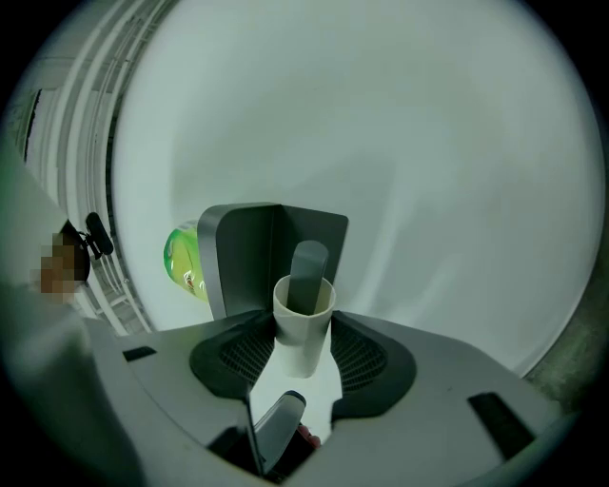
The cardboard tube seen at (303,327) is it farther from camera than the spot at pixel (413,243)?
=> No.
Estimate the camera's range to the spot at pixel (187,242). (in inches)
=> ~4.9 inches.
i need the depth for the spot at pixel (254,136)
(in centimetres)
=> ~15.1 centimetres.
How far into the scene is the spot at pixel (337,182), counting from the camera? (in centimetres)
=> ~14.4 centimetres.
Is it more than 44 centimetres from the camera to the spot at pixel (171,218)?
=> No.
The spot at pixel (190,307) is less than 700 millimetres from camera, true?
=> Yes.
